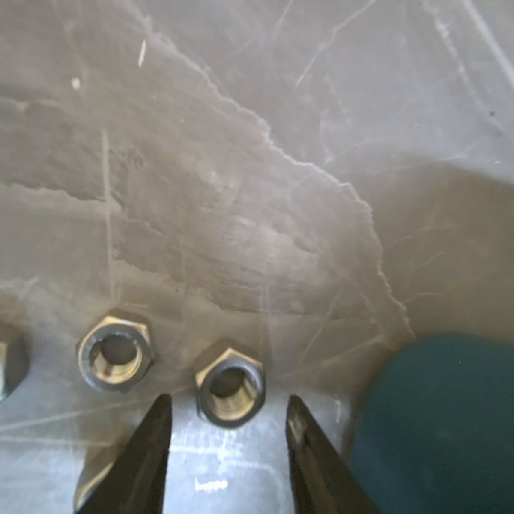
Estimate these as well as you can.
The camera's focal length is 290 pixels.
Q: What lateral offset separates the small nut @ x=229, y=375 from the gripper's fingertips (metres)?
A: About 0.002m right.
